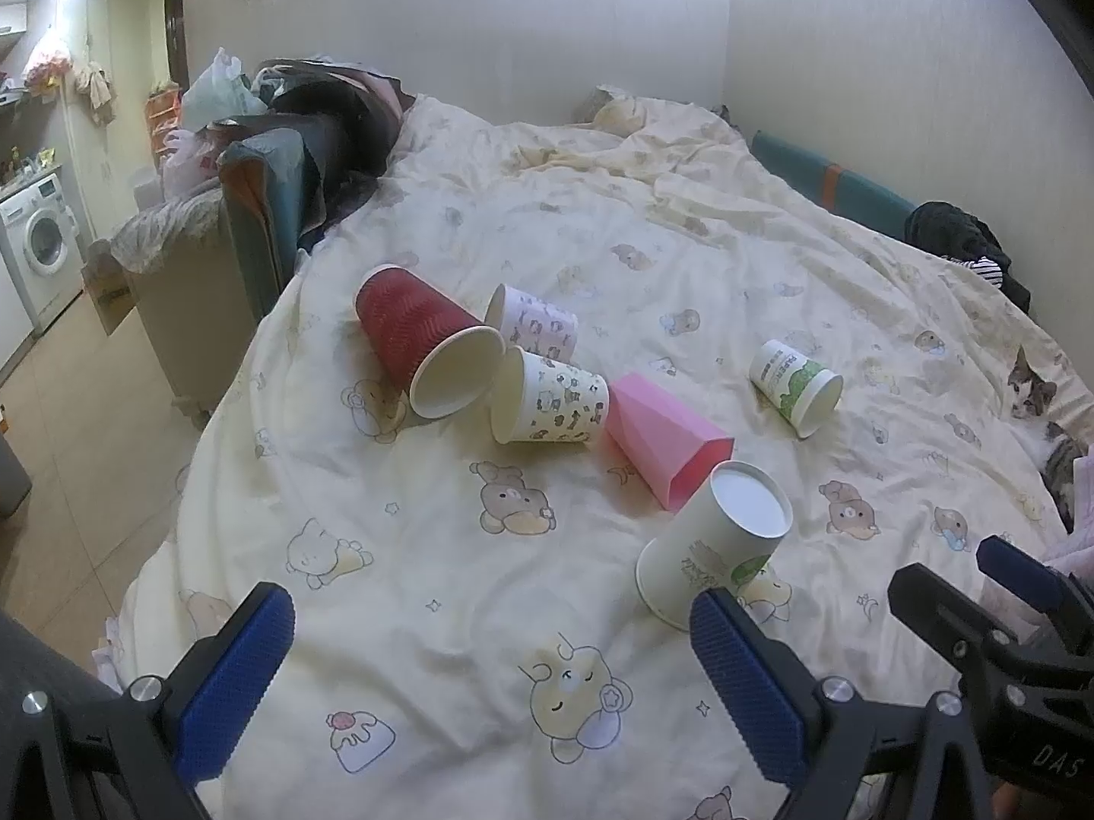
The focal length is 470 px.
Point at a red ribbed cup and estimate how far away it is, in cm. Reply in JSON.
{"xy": [434, 349], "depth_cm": 31.4}
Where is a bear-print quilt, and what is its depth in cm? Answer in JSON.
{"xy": [480, 723], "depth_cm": 19.0}
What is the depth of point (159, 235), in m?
0.60
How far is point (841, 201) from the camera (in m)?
0.93
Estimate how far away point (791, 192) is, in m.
0.84
